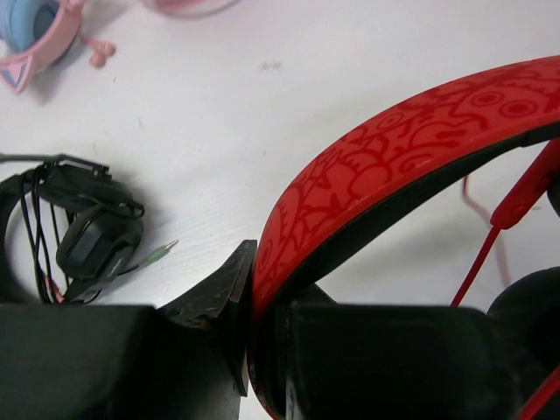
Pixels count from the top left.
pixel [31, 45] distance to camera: 40.9 cm
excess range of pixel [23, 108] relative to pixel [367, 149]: 37.0 cm
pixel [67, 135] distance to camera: 43.0 cm
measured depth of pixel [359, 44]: 41.6 cm
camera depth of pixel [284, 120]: 40.3 cm
